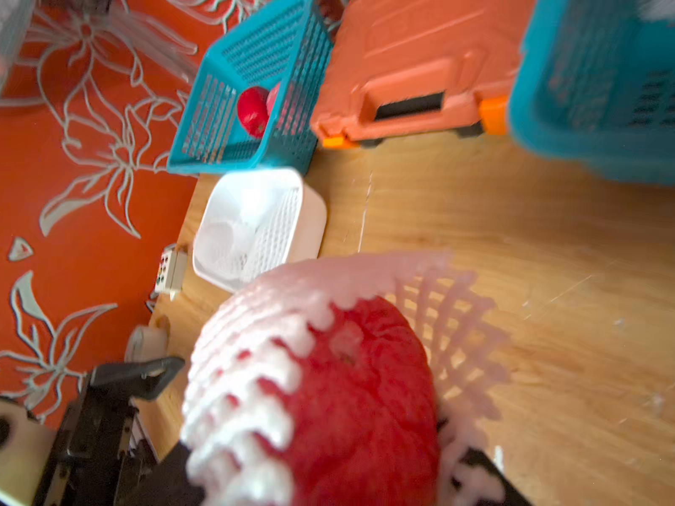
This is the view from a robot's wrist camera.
Next: the surface at (28,39) or the surface at (225,432), which is closer to the camera?
the surface at (225,432)
Which one's nearer, the surface at (155,70) or the surface at (485,31)?
the surface at (485,31)
What's the camera's distance to the surface at (595,76)?
about 19.7 centimeters
Measured from the camera, is the surface at (112,400) farther than the surface at (517,393)? Answer yes or no.
yes
